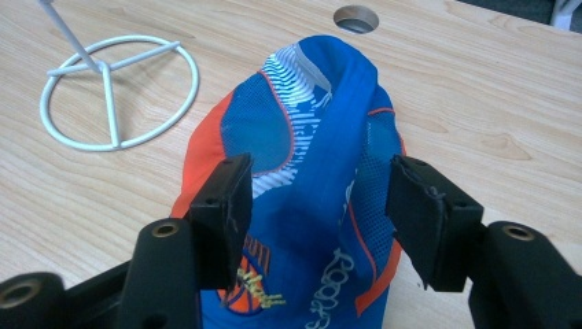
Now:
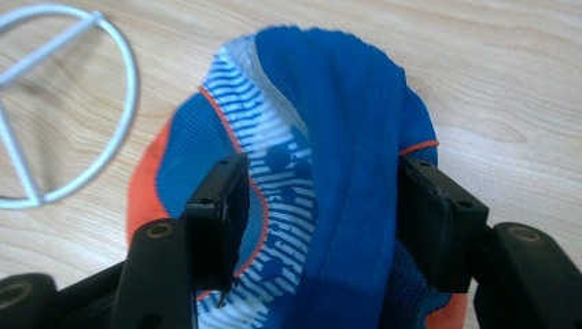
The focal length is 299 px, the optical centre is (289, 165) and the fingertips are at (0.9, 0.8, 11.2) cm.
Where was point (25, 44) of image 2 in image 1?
[119, 56]
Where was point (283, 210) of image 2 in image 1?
[304, 139]
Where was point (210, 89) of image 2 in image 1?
[266, 71]
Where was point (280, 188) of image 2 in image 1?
[304, 125]
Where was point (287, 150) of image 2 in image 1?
[309, 104]
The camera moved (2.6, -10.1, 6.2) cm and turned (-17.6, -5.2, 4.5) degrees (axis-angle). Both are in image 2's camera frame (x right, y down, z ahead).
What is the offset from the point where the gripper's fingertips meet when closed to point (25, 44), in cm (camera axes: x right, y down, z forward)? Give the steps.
In image 1: (119, 56)
Lens distortion: small
With the camera's turn undone = (119, 56) rotated by (17.6, 5.2, -4.5) degrees = (116, -40)
Shift in x = 116 − 25 = 91 px
Pixels from centre = 116 − 289 = -173 px
Depth = (focal length × move right − pixels from centre × move ahead) ÷ shift = (299 × 2.6 − (-173) × 6.2) ÷ 91 = (777.4 − (-1072.6)) ÷ 91 = 1850 ÷ 91 = 20.3 cm
Right of the camera ≈ -18.1 cm
Down from the camera ≈ -8.3 cm
From the fingertips = (right, down, depth) − fingertips = (-18.1, -8.3, 20.3) − (0.9, 0.8, 11.2) = (-19.0, -9.1, 9.1) cm
If I closed now, would that point be between the fingertips? no
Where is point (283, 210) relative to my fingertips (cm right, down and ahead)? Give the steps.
In image 1: (304, 139)
Lens distortion: small
With the camera's turn undone = (304, 139) rotated by (17.6, 5.2, -4.5) degrees = (328, 38)
Shift in y = 38 − 210 = -172 px
Pixels from centre = 38 − 165 = -127 px
Depth = (focal length × move down − pixels from centre × move ahead) ÷ shift = (299 × (-10.1) − (-127) × 6.2) ÷ (-172) = (-3019.9 − (-787.4)) ÷ (-172) = -2232.5 ÷ (-172) = 13.0 cm
Right of the camera = (x − centre x) × depth ÷ focal length = (283 − 289) × 13.0 ÷ 299 = -0.3 cm
Down from the camera = (y − centre y) × depth ÷ focal length = (210 − 165) × 13.0 ÷ 299 = 2.0 cm
From the fingertips = (right, down, depth) − fingertips = (-0.3, 2.0, 13.0) − (0.9, 0.8, 11.2) = (-1.2, 1.2, 1.8) cm
If I closed now, would that point be between the fingertips? maybe
